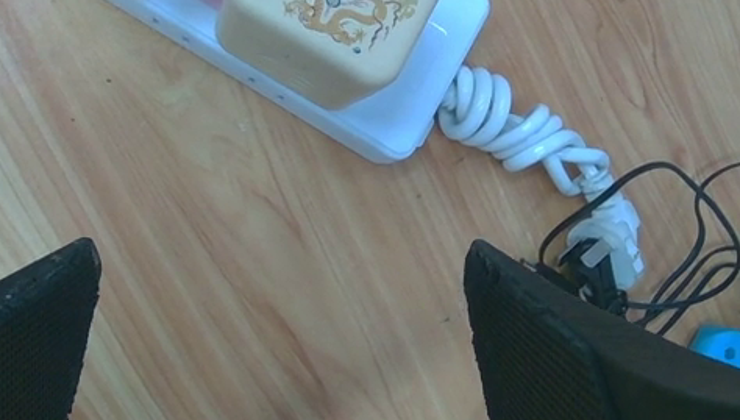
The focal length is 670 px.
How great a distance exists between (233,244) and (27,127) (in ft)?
0.301

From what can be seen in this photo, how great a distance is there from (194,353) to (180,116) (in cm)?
9.5

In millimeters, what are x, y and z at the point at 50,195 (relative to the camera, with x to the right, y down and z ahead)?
(-123, -5, 247)

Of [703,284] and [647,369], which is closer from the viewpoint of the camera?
[647,369]

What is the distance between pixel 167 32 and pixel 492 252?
0.547 feet

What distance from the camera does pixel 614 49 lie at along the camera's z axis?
1.059 feet

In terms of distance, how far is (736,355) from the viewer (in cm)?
32.5

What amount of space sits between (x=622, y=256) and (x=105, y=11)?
0.770 ft

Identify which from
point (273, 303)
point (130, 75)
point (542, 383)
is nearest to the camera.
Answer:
point (542, 383)

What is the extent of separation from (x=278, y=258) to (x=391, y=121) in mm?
73

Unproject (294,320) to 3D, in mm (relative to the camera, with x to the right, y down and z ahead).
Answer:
(-32, 45, 278)

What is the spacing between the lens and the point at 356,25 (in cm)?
19.1

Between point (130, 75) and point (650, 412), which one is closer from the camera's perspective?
point (650, 412)

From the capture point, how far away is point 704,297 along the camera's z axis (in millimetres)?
334

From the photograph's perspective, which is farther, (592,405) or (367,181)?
(367,181)

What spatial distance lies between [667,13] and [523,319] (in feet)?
0.898

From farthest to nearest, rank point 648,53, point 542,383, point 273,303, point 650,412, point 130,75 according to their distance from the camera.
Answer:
1. point 648,53
2. point 273,303
3. point 130,75
4. point 542,383
5. point 650,412

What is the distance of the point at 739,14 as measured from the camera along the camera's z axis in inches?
13.56

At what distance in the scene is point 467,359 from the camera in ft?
0.992

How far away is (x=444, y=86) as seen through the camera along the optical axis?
264 millimetres

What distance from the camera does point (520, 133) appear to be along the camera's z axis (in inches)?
10.80

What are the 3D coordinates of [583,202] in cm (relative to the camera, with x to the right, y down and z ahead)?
(9.7, -0.4, 31.8)

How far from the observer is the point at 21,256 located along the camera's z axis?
0.801 ft
